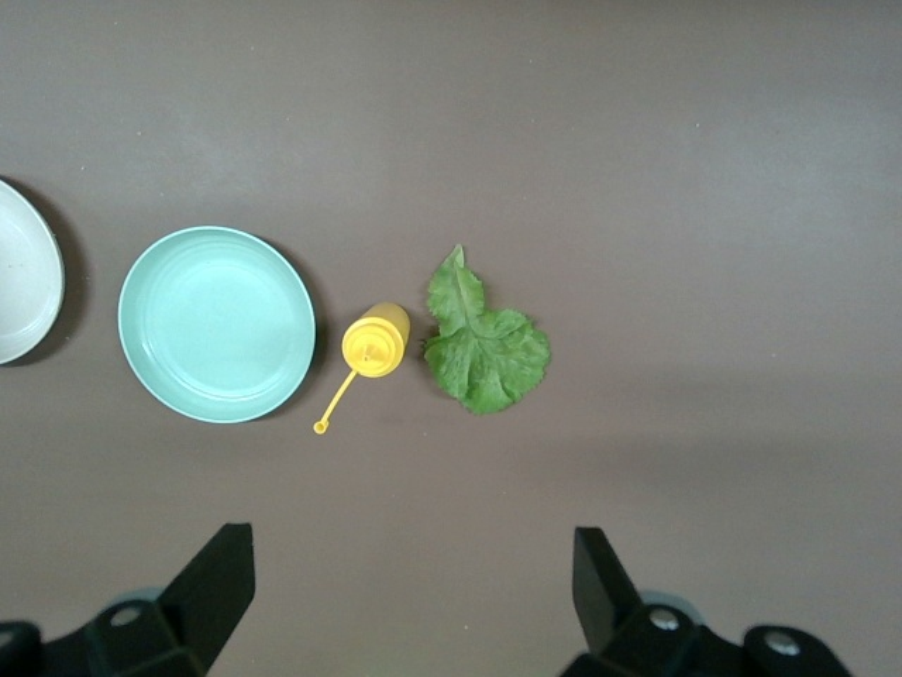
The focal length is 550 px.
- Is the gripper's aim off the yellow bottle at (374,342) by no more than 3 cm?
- No.
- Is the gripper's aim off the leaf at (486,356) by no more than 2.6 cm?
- No.
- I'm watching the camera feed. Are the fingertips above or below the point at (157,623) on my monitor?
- In the image, the fingertips are above the point at (157,623).
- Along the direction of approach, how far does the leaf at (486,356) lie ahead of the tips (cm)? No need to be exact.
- 39 cm in the pointing direction.
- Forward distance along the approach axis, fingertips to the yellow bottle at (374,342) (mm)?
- 251 mm forward.
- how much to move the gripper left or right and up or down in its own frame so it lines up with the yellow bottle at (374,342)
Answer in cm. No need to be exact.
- You'd move 5 cm left and 3 cm up.
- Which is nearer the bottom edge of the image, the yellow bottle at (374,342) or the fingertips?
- The fingertips are closer to the bottom edge than the yellow bottle at (374,342).
